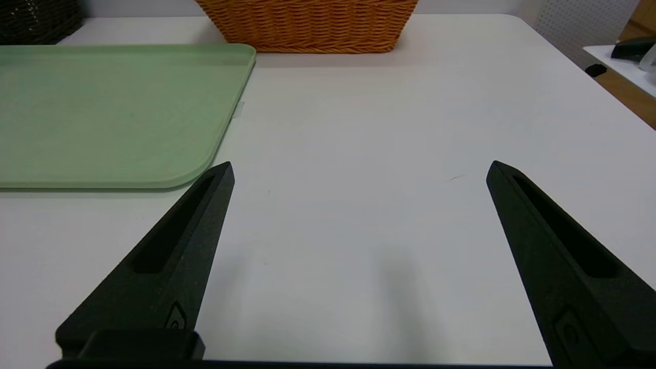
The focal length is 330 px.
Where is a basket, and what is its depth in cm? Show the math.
Pixel: (281, 26)
Edge pixels: (217, 26), (403, 26)
Size in the image = 403 − 217 = 186 px
Real size ≈ 23.5 cm
Depth = focal length × real size / size in the image = 330 × 23.5 / 186 = 41.7 cm
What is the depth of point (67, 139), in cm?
29.8
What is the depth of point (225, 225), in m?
0.229
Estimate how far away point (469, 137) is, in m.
0.300
